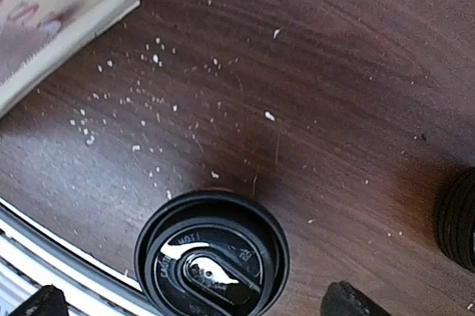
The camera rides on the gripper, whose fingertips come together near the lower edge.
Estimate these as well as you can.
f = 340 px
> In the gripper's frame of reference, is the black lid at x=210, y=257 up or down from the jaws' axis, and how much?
Down 4.4cm.
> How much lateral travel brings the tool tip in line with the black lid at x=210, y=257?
Right 0.9cm.
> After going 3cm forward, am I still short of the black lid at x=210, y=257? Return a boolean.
True
